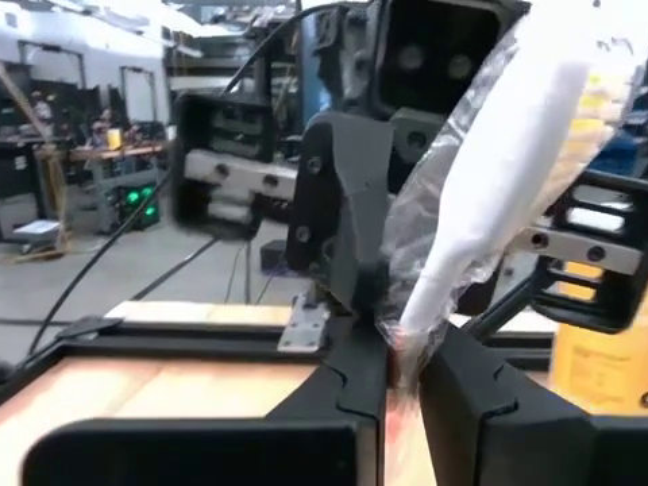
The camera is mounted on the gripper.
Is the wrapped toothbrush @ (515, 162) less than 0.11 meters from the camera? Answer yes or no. Yes.
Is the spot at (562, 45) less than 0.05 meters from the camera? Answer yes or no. No.
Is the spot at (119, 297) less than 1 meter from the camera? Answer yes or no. No.
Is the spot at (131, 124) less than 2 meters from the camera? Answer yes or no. No.
